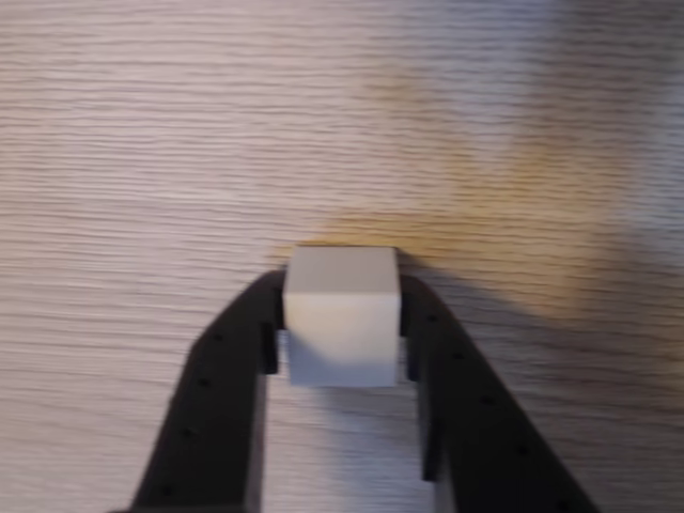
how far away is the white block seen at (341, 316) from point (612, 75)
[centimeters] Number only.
10.3
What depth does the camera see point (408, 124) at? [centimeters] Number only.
12.4
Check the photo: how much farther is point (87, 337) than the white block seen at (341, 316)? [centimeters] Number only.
2.9
